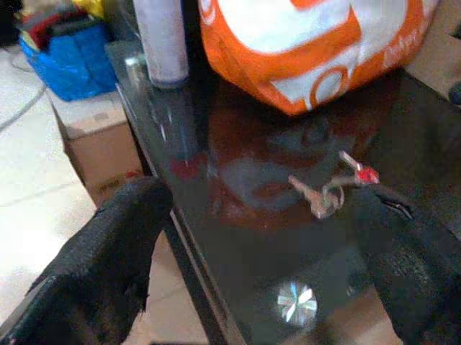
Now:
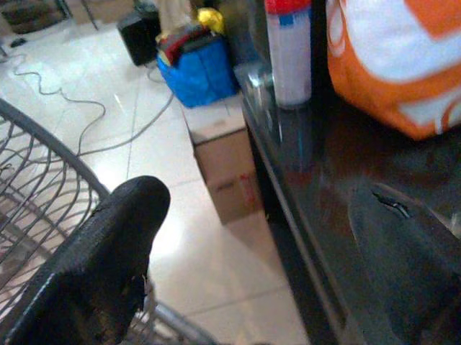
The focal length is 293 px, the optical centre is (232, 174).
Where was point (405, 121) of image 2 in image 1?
[279, 98]
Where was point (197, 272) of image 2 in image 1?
hidden
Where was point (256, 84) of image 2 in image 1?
[130, 63]
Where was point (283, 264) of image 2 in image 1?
[179, 264]
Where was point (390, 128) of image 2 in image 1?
[266, 107]
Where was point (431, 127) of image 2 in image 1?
[301, 103]
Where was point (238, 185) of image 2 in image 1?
[124, 183]
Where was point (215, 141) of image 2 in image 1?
[93, 136]
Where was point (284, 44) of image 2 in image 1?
[151, 12]
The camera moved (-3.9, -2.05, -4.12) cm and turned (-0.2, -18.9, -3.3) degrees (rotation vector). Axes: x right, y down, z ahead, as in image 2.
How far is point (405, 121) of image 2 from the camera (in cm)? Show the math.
In image 1: (279, 98)
Lens distortion: small
With the camera's turn undone = (279, 98) rotated by (0.2, 18.9, 3.3) degrees = (393, 94)
Disparity in y = 94 - 121 = -27 px
Pixels from centre = 94 - 174 = -80 px
Depth = (focal length * move down - pixels from centre * move ahead) / disparity = (293 * (-2.05) - (-80) * (-4.12)) / (-27) = (-600.65 - 329.6) / (-27) = -930.25 / (-27) = 34.5 cm
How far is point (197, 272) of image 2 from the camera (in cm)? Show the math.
In image 1: hidden, so can't triangulate
Estimated depth ≈ 91.9 cm
